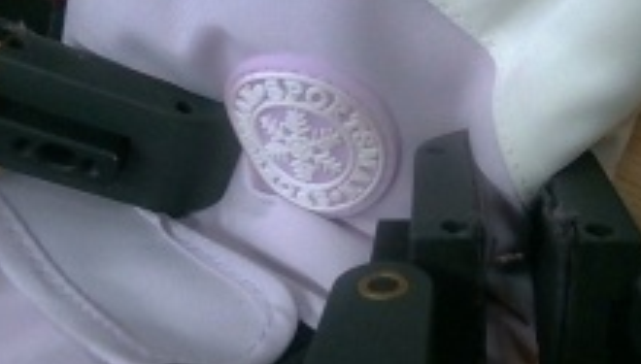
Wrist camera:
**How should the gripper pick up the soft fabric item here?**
Pinch a loose fold gently

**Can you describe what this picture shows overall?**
A close-up of pale lilac fabric with stitched edges and a round raised emblem, alongside a paler, whitish piece of material. Dark gripper parts come in from the left and from the lower right. The image is somewhat soft and blurry.

**Check whether point column 272, row 147 lies at a greater depth than point column 639, row 327. Answer in JSON.**
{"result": true}

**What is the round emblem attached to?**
The pale lilac fabric

